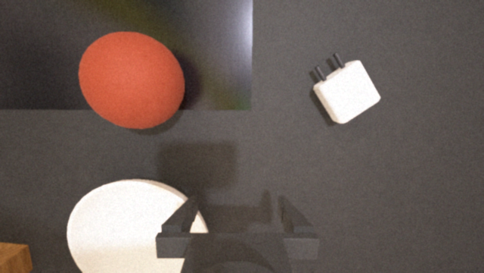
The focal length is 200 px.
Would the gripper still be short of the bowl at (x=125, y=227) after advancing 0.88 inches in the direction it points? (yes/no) yes
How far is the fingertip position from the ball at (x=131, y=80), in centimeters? 12.6 centimeters
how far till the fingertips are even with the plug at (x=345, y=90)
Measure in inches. 0.8 inches
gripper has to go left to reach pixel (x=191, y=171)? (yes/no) yes
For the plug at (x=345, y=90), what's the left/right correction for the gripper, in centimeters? right 9.4 centimeters
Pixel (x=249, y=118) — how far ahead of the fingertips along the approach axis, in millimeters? 47 millimeters
